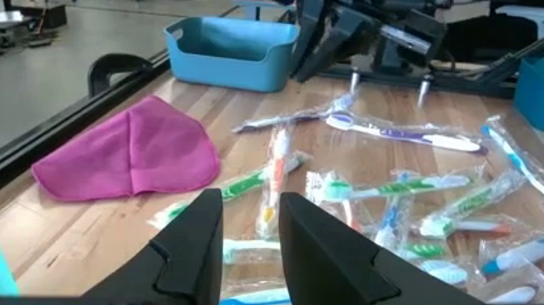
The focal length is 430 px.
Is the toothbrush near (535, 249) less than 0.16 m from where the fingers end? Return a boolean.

False

